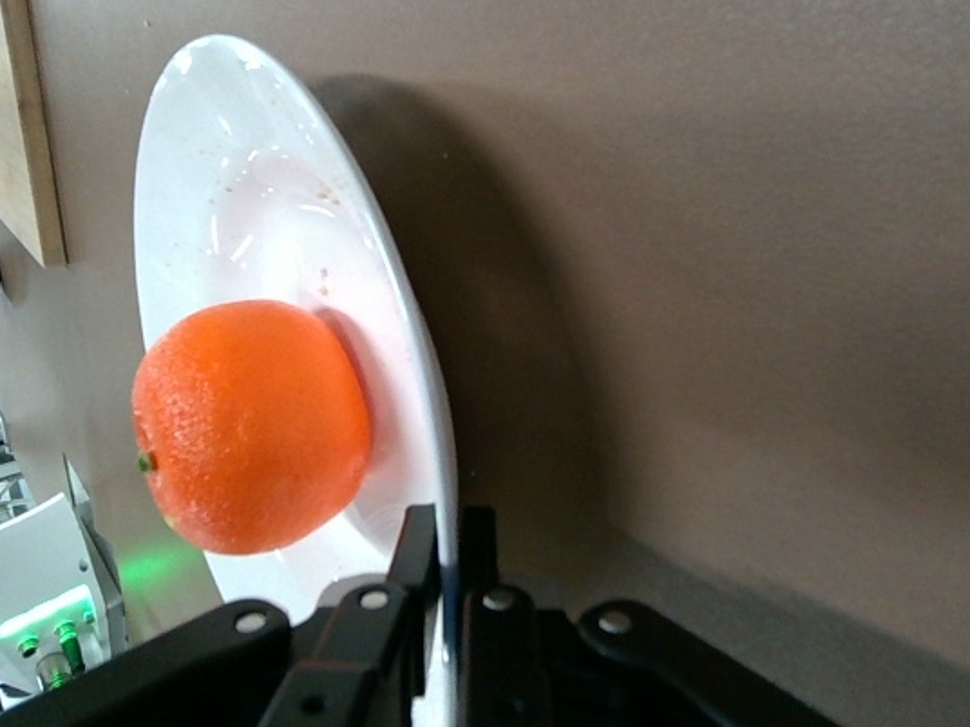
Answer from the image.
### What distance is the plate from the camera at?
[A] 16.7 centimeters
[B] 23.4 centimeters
B

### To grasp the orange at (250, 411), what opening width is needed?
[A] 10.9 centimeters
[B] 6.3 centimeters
B

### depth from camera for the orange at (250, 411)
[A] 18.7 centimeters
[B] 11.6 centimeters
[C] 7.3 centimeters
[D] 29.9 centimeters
A

